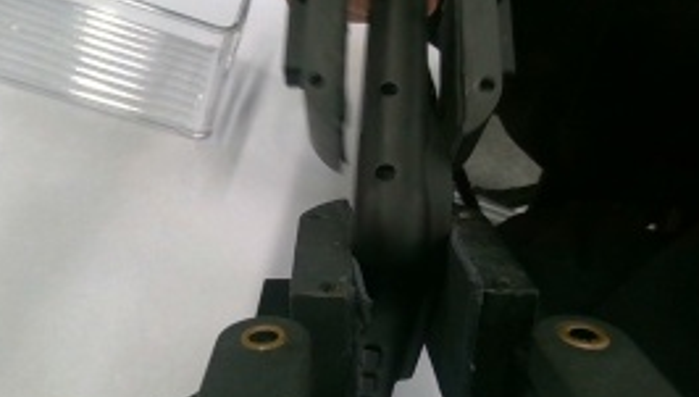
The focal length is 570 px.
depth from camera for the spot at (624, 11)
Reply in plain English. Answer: Its depth is about 0.293m.
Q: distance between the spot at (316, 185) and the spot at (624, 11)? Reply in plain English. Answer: Roughly 0.182m.
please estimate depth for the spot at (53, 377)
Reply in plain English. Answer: It's about 0.213m away.
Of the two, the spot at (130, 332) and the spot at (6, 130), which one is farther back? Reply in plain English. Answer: The spot at (6, 130) is further away.
